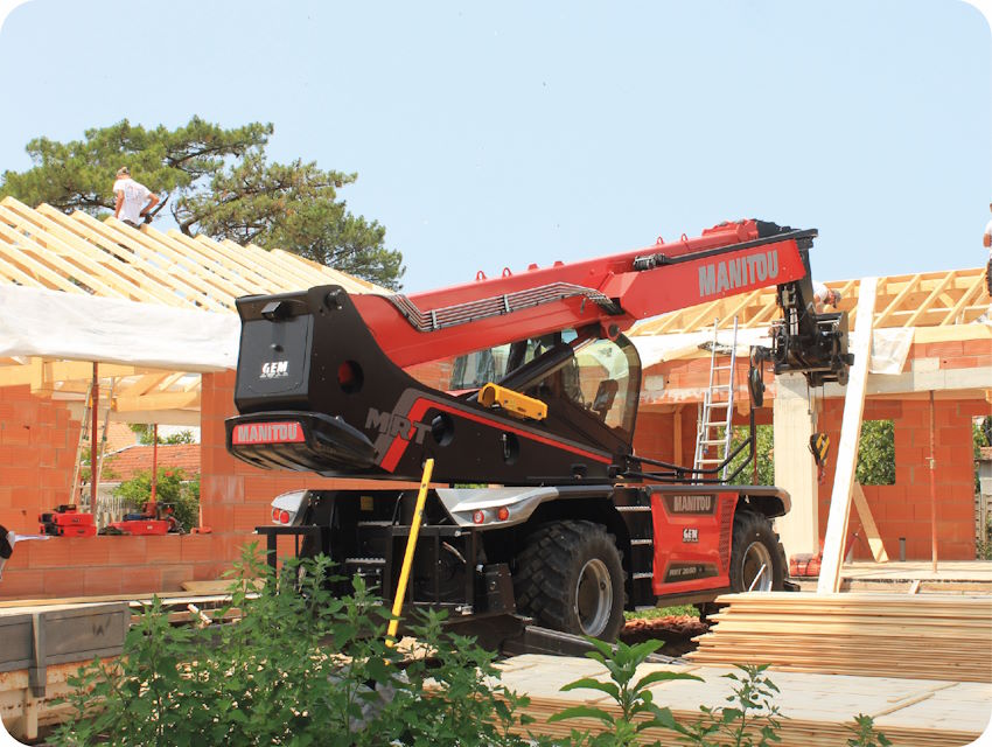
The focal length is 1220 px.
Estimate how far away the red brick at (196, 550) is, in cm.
1294.5
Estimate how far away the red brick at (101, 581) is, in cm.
1196.1
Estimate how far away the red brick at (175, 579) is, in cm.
1268.8
